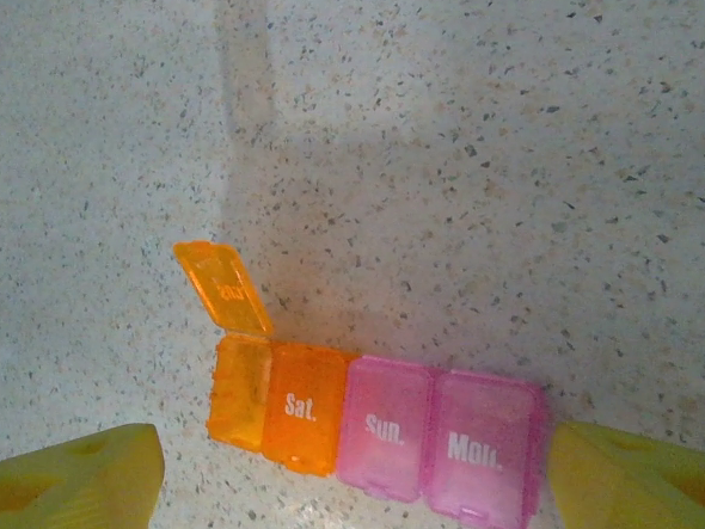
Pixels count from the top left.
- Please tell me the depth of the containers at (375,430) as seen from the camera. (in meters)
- 0.140m
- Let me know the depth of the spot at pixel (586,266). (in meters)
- 0.140m
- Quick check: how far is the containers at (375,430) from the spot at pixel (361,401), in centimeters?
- 0.9cm
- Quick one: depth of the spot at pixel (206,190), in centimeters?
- 22.3cm
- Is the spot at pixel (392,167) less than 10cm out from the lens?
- no
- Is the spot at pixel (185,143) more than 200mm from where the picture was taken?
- yes
